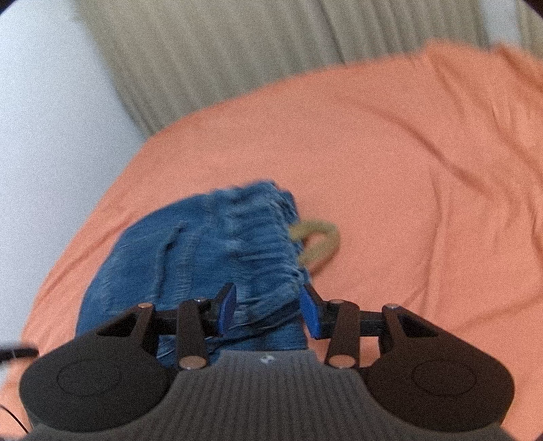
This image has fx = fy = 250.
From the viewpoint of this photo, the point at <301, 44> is 42.6 inches away.
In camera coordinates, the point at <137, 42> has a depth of 42.0 inches.
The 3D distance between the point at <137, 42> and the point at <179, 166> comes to 49.1 inches.
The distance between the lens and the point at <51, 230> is 31.0 inches.
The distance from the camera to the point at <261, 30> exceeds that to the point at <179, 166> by 18.7 inches.
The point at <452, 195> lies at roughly 6.6 inches from the camera.
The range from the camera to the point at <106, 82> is 46.0 inches.
